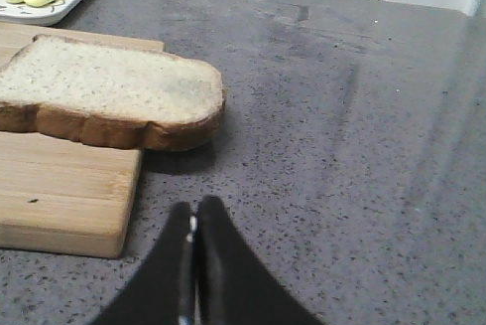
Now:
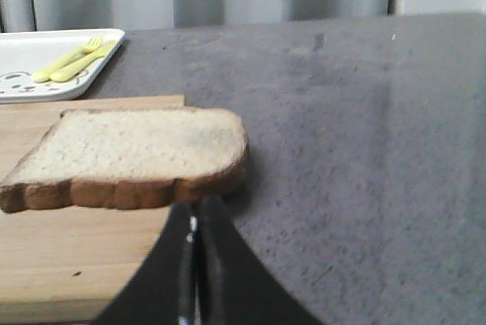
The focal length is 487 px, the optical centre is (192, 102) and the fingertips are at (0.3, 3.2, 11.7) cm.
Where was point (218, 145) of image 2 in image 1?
[196, 97]
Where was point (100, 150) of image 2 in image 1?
[73, 80]
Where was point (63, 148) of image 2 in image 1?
[34, 72]
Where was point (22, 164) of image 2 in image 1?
out of view
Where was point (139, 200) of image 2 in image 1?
[107, 137]
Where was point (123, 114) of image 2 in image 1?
[100, 49]
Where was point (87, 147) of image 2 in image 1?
[59, 75]
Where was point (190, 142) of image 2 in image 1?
[168, 88]
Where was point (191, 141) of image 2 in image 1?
[169, 88]
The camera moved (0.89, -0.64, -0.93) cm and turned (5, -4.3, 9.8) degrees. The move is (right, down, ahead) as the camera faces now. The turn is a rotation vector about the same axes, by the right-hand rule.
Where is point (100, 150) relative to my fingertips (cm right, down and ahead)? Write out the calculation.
Same point in image 1: (73, 80)
Lens distortion: small
Without the rotation = (73, 80) rotated by (-5, 4.3, -9.8) degrees = (112, 140)
Parallax in x = 112 - 100 = 12 px
Pixels from centre = 112 - 192 = -80 px
Depth = (focal length * move right - pixels from centre * move ahead) / parallax = (487 * 0.89 - (-80) * (-0.93)) / 12 = (433.43 - 74.4) / 12 = 359.03 / 12 = 29.9 cm
Right of the camera = (x - centre x) * depth / focal length = (100 - 192) * 29.9 / 487 = -5.6 cm
Down from the camera = (y - centre y) * depth / focal length = (150 - 102) * 29.9 / 487 = 2.9 cm
From the fingertips = (right, down, depth) - fingertips = (-5.6, 2.9, 29.9) - (0.3, 3.2, 11.7) = (-5.9, -0.3, 18.2) cm
Between the fingers? no
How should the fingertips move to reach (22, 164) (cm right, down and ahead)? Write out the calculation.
Same point in image 1: out of view, so can't triangulate
Estimated depth: about 29.6 cm
Right of the camera = (x - centre x) * depth / focal length = (22 - 192) * 29.6 / 487 = -10.3 cm
Down from the camera = (y - centre y) * depth / focal length = (164 - 102) * 29.6 / 487 = 3.8 cm
From the fingertips = (right, down, depth) - fingertips = (-10.3, 3.8, 29.6) - (0.3, 3.2, 11.7) = (-10.6, 0.6, 17.9) cm
Between the fingers? no
